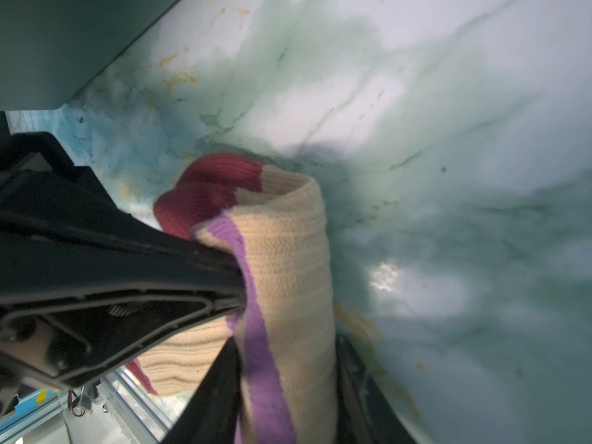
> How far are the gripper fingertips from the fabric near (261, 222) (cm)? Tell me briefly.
The distance separating the fabric near (261, 222) from the fingertips is 5.1 cm.
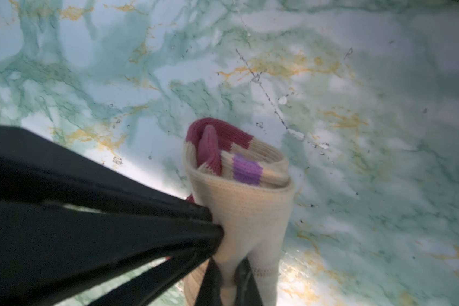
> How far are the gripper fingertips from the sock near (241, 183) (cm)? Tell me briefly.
The distance separating the sock near (241, 183) from the fingertips is 4.5 cm.
